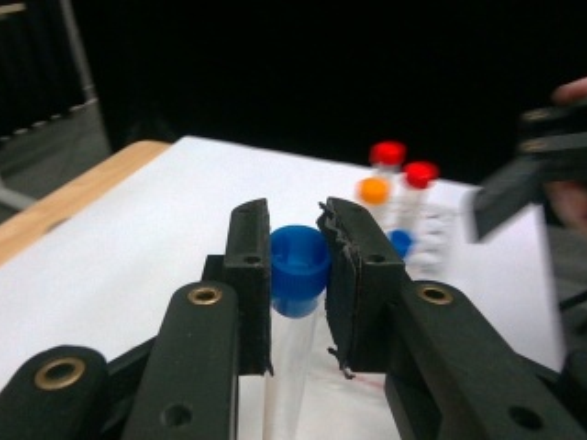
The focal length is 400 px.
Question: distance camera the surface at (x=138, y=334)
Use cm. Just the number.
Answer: 32

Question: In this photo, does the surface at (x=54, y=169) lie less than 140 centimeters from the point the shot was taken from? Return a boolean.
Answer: false

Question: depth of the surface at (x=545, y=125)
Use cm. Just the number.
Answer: 21

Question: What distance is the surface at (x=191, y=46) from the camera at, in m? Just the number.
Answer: 1.15

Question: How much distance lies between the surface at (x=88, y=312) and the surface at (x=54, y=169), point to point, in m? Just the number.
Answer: 1.80

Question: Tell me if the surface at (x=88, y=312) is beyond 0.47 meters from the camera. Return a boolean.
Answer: false

